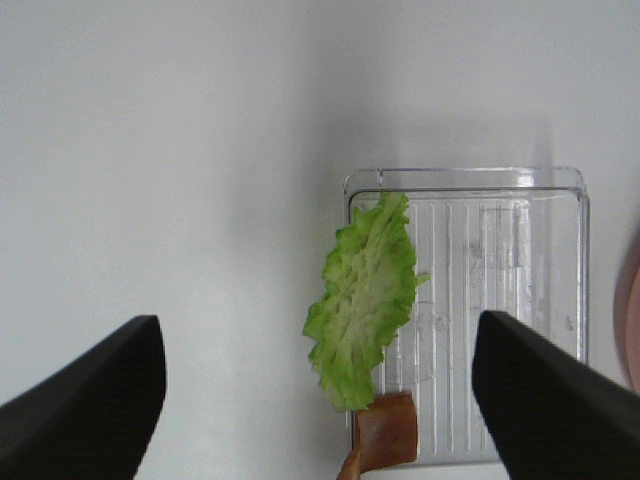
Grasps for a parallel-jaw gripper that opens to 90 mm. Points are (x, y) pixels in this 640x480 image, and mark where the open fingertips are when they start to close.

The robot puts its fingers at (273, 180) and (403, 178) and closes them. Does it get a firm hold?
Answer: No

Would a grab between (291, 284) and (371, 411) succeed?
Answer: Yes

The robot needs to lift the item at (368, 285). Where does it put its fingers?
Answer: [[254, 305], [415, 286]]

